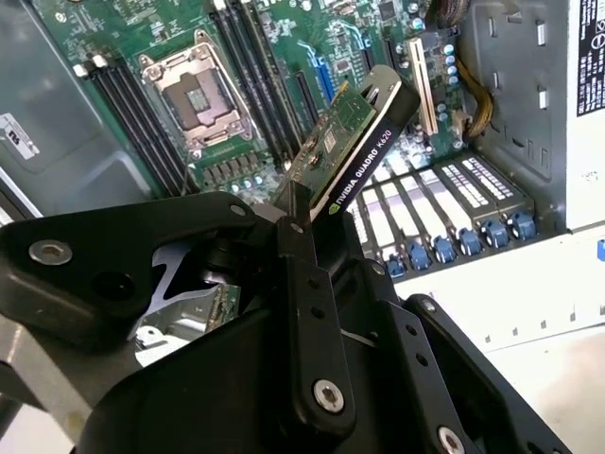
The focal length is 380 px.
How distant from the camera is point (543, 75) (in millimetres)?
227

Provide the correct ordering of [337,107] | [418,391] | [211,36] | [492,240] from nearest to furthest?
[418,391] < [337,107] < [492,240] < [211,36]

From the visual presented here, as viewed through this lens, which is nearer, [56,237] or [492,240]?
[56,237]

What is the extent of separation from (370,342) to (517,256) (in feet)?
0.72

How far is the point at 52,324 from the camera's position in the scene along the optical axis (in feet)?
0.21

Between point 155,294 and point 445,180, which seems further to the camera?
point 445,180

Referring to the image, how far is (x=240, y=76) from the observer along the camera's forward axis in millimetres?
331

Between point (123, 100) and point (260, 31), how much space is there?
0.14 meters

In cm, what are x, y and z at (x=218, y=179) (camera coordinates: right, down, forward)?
(-8.5, -4.8, 38.5)

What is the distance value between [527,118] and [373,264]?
217 millimetres

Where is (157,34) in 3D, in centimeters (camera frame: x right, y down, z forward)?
(-12.3, -16.3, 31.6)

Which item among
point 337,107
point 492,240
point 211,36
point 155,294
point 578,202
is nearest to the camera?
point 155,294

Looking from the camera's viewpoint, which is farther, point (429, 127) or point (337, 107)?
point (429, 127)

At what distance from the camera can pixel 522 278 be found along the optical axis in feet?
1.62

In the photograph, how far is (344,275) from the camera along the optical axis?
0.391 feet

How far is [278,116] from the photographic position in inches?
13.86

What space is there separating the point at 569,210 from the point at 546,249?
1.18 inches

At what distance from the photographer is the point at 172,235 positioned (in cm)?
8.8

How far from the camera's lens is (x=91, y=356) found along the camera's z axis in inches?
2.59

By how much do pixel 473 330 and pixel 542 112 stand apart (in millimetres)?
387

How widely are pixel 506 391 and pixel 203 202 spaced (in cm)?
8.9

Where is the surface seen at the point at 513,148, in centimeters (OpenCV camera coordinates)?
(16.8, -6.2, 29.4)

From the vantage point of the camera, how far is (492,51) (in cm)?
27.9
